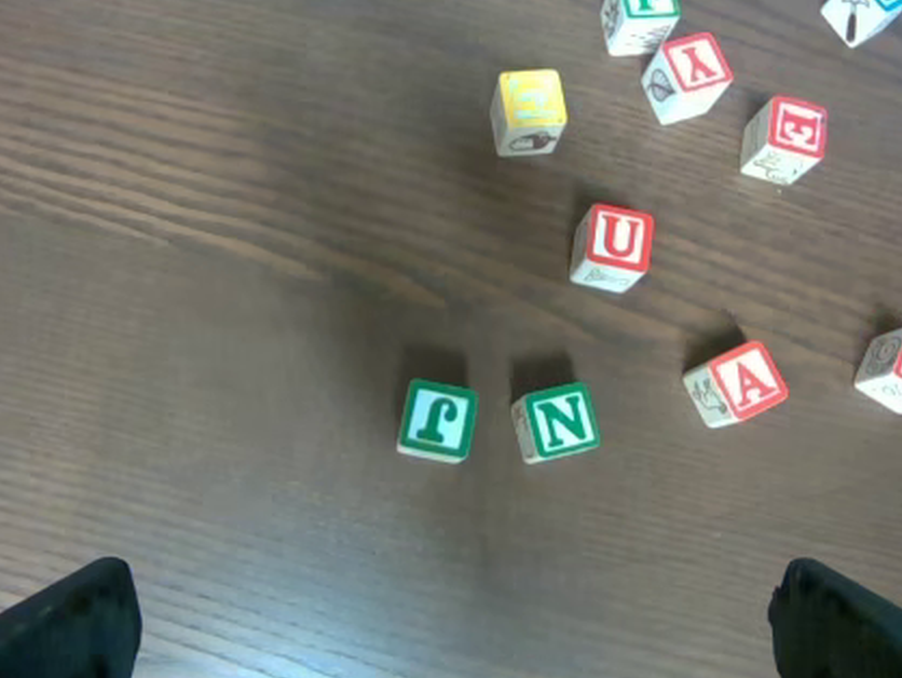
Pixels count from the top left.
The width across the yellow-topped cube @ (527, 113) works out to 3.5 centimetres.
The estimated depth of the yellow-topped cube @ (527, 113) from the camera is 34.6 centimetres.
